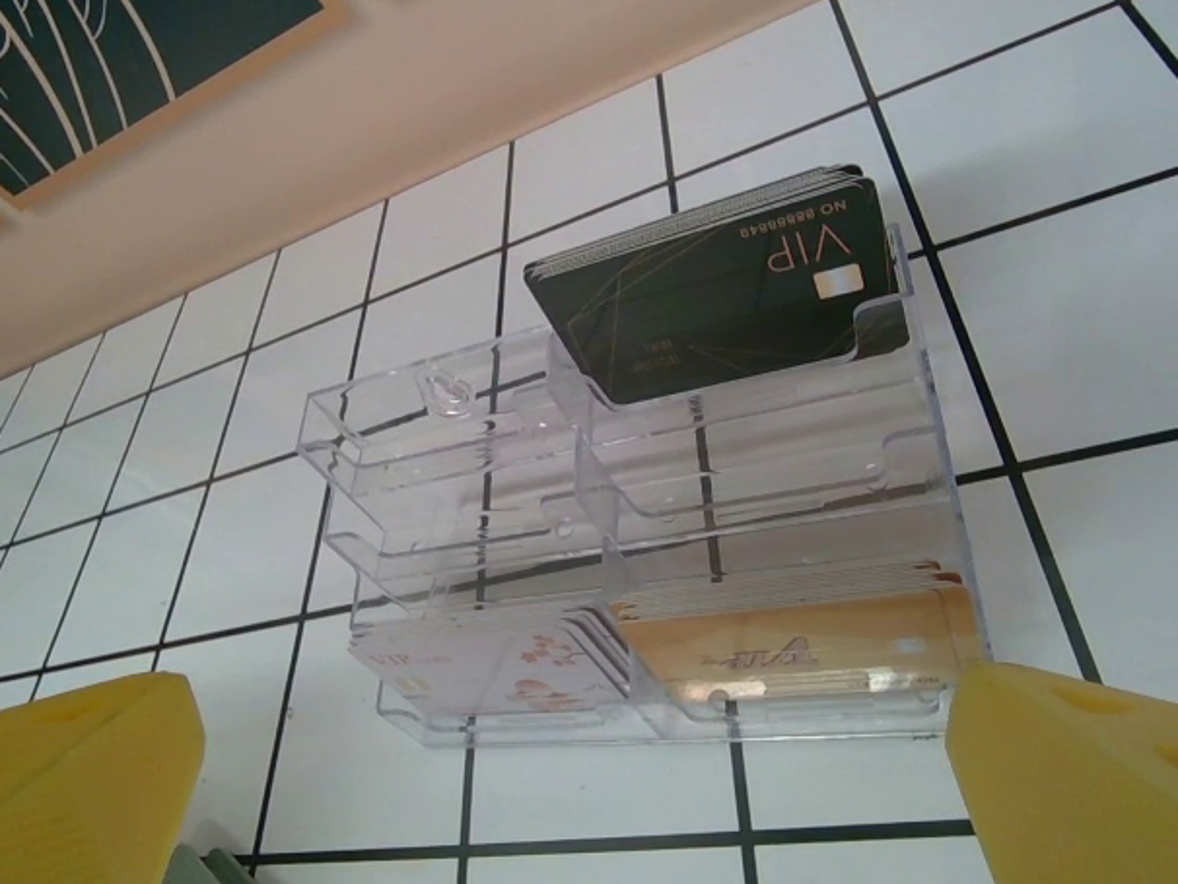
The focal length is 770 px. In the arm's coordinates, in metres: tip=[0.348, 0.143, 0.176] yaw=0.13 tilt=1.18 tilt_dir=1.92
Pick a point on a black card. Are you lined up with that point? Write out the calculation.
Black card: pixel (712, 302)
Spot straight below the gripper: (855, 876)
Offset right in the picture ≈ 0.013 m, ignoring height (the point only appears left of the landing spot because of the viewpoint)
Offset up in the picture ≈ 0.121 m
Picture right, in the arm's axes = (cos(yaw), sin(yaw)) = (cos(0.13), sin(0.13)) = (0.992, 0.130)
Picture up, in the arm's axes = (-sin(yaw), cos(yaw)) = (-0.130, 0.992)
Move = offset right × picture right + offset up × picture up = 0.013 × (0.992, 0.130) + 0.121 × (-0.130, 0.992) = (-0.003, 0.122) m
Goal = tip + move = (0.348, 0.143) + (-0.003, 0.122) = (0.345, 0.265) m
Length of the move = √((-0.003)² + 0.122²) = 0.122 m
Lined up (within 0.02 m)? 0.122 ≥ 0.02, so no
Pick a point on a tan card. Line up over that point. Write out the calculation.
Tan card: pixel (790, 655)
Spot straight below the gripper: (855, 876)
Offset right in the picture ≈ 0.000 m
Offset up in the picture ≈ 0.052 m
Picture right, in the arm's axes = (cos(yaw), sin(yaw)) = (cos(0.13), sin(0.13)) = (0.992, 0.130)
Picture up, in the arm's axes = (-sin(yaw), cos(yaw)) = (-0.130, 0.992)
Move = offset right × picture right + offset up × picture up = 0.000 × (0.992, 0.130) + 0.052 × (-0.130, 0.992) = (-0.007, 0.052) m
Goal = tip + move = (0.348, 0.143) + (-0.007, 0.052) = (0.341, 0.195) m
Length of the move = √((-0.007)² + 0.052²) = 0.052 m
Lined up before moving (within 0.02 m)? 0.052 ≥ 0.02, so no
